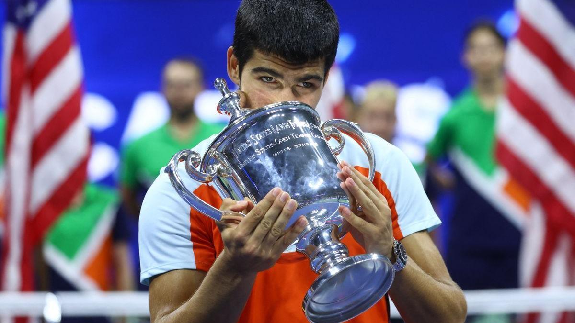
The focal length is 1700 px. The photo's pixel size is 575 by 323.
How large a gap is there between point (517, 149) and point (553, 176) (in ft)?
1.12

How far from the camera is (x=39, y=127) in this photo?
9.48 meters

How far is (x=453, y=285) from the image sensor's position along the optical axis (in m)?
4.11

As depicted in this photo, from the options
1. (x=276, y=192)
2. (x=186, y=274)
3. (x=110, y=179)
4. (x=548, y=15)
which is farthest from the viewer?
(x=110, y=179)

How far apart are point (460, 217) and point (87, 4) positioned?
4.03 metres

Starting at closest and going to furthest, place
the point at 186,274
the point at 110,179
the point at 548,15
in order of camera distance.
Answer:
the point at 186,274 < the point at 548,15 < the point at 110,179

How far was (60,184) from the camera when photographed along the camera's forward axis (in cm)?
962

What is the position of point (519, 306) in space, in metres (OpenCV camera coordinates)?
(0.92, 0.58, 6.77)

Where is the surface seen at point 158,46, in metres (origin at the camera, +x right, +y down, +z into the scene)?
(-0.99, -0.89, 13.05)

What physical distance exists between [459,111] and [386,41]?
7.69 ft

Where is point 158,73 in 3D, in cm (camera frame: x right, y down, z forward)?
(-98, -67, 1297)

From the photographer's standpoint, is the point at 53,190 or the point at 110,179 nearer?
the point at 53,190

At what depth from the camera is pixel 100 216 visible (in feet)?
35.8

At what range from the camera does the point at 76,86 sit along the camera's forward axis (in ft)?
32.3

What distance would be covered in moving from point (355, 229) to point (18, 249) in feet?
18.4

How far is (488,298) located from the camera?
679 centimetres

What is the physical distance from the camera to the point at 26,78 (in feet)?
30.8

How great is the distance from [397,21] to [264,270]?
9694mm

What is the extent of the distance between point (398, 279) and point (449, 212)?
908 centimetres

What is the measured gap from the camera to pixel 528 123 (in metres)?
9.58

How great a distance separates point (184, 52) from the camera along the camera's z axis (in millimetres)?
13180

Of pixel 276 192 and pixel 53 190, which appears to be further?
pixel 53 190

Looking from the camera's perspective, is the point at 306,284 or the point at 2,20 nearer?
the point at 306,284
